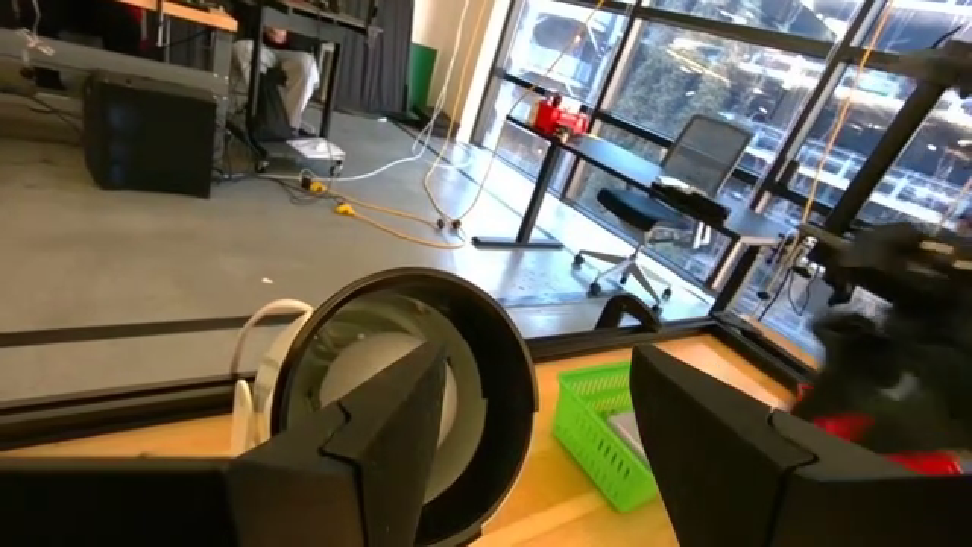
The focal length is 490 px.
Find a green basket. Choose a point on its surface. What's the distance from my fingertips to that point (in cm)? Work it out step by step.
Where the fingertips would meet: pixel (536, 364), depth: about 11.0 cm
Green basket: pixel (579, 423), depth: about 39.3 cm
Forward = object depth - fingertip depth = 39.3 - 11.0 = 28.3 cm
Right of the fingertips: about 6.1 cm
Down from the fingertips: about 9.7 cm
Total distance = sqrt(forward^2 + right^2 + down^2) = sqrt(28.3^2 + 6.1^2 + 9.7^2) = 30.5 cm
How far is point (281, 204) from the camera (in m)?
2.639
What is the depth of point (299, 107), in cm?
326.3
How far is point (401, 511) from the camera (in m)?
0.076
